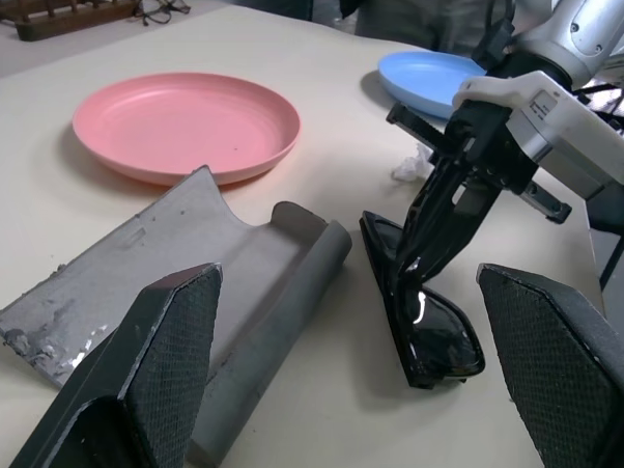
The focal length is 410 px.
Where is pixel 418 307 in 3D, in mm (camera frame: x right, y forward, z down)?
(59, 228, 41)

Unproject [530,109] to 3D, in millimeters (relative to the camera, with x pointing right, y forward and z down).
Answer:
(101, 189, -58)

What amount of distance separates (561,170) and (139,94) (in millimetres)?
374

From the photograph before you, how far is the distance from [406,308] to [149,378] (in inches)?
7.12

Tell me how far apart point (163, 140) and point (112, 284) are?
17.4 cm

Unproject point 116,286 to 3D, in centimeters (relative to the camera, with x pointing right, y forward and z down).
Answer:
(-10.8, 22.5, 2.9)

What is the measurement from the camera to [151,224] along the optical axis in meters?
0.242

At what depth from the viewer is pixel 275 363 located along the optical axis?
19.1 centimetres

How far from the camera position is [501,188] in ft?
0.720

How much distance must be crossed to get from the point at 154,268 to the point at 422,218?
0.524 ft

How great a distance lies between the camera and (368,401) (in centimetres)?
20.1

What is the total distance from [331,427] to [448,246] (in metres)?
0.116

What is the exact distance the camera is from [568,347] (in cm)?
6.7

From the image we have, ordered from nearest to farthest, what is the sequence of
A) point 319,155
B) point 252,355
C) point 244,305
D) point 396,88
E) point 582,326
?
point 582,326 → point 252,355 → point 244,305 → point 319,155 → point 396,88

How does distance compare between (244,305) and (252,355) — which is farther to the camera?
(244,305)

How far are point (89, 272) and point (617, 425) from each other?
0.740 ft

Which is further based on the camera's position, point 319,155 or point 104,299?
point 319,155

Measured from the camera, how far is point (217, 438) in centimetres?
15.9

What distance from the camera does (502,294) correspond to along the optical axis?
91 mm

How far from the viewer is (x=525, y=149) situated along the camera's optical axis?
192mm

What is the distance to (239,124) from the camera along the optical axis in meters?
0.399

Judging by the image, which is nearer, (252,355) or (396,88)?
(252,355)

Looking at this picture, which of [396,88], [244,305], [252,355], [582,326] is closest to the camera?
[582,326]
